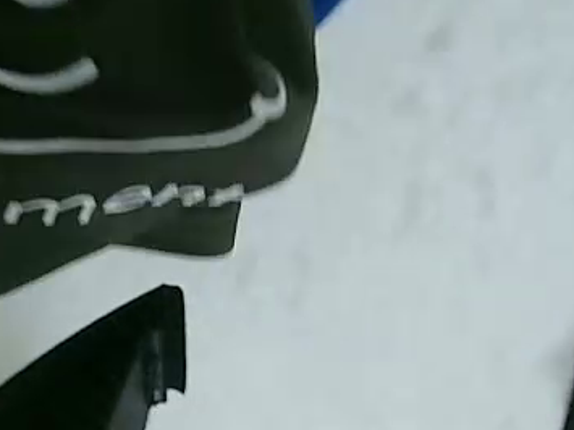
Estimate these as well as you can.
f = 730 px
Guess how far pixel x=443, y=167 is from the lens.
around 23.9 centimeters
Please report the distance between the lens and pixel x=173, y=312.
around 12.9 centimeters
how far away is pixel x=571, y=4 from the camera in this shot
around 23.0 centimeters
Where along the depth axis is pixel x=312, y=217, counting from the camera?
around 23.6 centimeters
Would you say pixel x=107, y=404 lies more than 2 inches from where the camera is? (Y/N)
Y
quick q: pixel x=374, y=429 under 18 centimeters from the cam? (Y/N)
N
